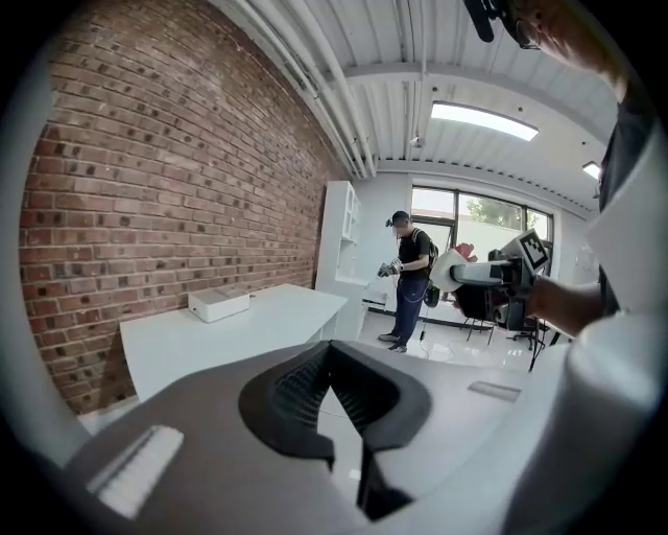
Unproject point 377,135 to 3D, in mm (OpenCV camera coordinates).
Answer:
(705, -1994, 1941)

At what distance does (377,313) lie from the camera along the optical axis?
9.619 ft

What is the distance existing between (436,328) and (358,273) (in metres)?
1.76

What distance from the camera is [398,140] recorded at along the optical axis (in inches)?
80.41

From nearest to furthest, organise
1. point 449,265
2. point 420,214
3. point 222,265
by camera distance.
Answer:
point 449,265 < point 222,265 < point 420,214

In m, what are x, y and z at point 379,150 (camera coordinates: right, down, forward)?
(0.869, -2.070, 2.394)

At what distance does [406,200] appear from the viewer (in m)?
2.65

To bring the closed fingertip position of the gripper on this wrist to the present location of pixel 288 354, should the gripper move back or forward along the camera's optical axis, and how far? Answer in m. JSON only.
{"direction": "back", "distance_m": 0.023}

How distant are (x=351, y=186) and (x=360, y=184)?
1.29 meters

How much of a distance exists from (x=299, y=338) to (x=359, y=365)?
60.7 centimetres

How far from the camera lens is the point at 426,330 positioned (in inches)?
89.97

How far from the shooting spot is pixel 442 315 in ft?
8.31

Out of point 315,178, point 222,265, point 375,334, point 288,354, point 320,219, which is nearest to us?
point 288,354

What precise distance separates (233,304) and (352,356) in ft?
2.54

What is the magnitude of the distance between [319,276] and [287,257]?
564 mm

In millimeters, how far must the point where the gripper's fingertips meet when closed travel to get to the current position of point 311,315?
784

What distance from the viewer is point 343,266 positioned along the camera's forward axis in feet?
7.82

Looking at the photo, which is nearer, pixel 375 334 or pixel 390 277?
pixel 375 334

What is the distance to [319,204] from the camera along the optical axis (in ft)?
5.96

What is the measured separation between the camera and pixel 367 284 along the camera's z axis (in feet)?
5.99

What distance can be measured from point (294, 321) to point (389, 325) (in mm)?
2190

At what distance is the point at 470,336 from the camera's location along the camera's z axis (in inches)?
77.69

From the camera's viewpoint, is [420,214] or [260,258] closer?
[260,258]

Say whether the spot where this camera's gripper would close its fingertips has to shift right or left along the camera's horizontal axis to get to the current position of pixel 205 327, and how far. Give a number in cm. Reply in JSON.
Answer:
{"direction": "left", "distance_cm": 52.5}

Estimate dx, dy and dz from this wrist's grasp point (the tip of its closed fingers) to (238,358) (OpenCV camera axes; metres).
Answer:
(-0.303, 0.243, 0.307)

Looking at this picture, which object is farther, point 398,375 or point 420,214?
point 420,214

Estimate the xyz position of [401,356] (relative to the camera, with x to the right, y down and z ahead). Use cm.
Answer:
(4.3, 5.5, 8.3)
